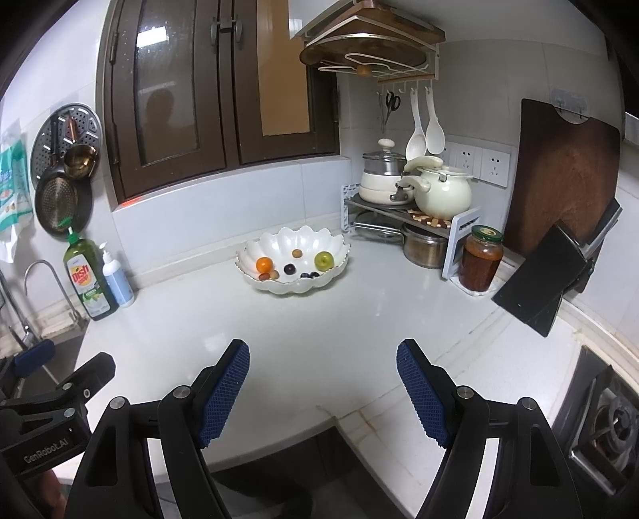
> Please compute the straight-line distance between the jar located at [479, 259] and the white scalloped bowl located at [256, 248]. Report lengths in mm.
563 millimetres
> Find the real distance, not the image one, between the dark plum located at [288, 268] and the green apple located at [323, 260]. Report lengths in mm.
86 millimetres
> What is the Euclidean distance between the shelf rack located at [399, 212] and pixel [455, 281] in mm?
235 millimetres
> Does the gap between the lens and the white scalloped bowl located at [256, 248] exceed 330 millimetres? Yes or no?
yes
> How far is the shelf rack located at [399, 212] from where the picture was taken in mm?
625 millimetres
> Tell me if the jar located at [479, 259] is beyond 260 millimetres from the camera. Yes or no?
yes
